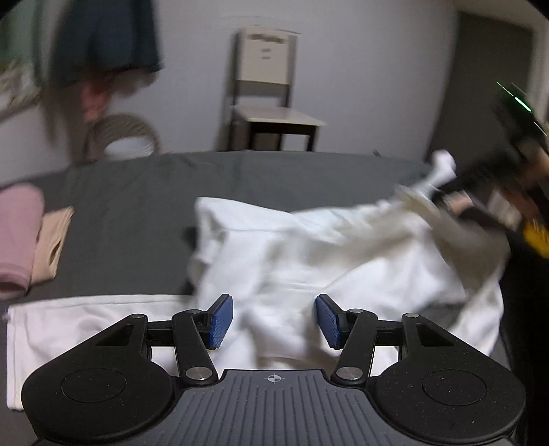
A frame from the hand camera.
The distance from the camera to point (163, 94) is 1.2 meters.
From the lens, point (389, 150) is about 2.1 meters away.
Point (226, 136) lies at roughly 1.6 meters from the camera.
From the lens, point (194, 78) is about 1.3 meters away.
